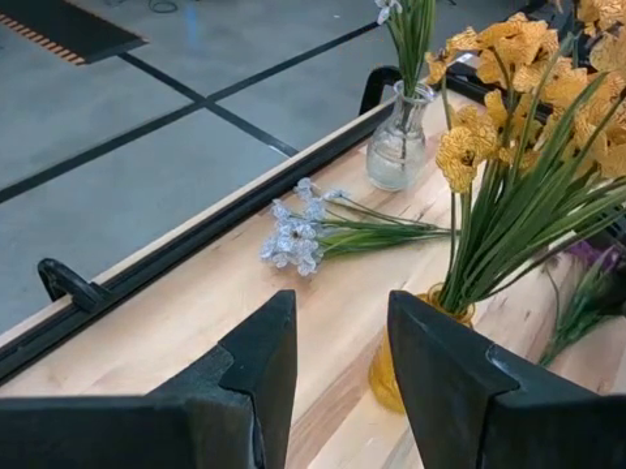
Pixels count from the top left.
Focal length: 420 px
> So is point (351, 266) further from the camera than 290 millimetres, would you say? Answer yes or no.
yes
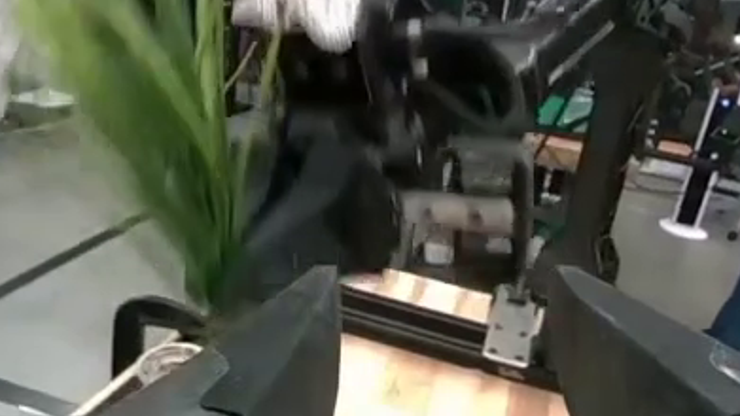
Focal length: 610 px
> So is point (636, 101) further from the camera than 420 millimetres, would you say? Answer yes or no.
yes
